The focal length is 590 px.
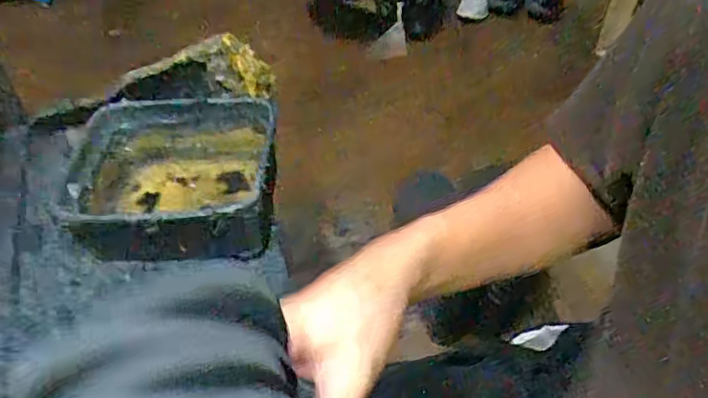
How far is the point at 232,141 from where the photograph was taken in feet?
2.127

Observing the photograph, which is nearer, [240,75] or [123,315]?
[123,315]

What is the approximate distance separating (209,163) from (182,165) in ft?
0.093

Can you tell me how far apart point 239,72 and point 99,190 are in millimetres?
205

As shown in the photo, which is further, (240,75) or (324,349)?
(240,75)

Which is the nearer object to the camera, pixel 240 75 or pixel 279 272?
pixel 279 272

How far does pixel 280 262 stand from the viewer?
0.580 m

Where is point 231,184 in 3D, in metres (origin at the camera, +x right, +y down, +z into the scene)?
(-0.130, -0.016, 0.619)

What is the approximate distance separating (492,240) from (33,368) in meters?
0.396

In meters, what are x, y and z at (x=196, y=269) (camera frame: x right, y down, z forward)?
(-0.151, 0.067, 0.562)

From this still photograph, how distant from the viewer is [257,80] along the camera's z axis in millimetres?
677

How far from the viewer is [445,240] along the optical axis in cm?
37.3

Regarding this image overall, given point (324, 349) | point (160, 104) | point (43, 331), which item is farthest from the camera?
point (160, 104)

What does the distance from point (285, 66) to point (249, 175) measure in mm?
155

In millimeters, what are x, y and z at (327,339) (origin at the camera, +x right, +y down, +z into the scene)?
(-14, 75, 315)

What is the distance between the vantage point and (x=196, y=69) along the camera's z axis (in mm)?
675

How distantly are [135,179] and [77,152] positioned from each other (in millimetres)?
70

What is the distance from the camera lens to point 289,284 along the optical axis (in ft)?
1.901

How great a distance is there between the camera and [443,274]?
371 millimetres

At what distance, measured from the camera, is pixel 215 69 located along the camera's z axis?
67.9cm

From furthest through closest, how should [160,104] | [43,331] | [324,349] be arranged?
1. [160,104]
2. [43,331]
3. [324,349]

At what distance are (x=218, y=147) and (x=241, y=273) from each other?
157 mm

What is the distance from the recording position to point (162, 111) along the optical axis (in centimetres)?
62.3
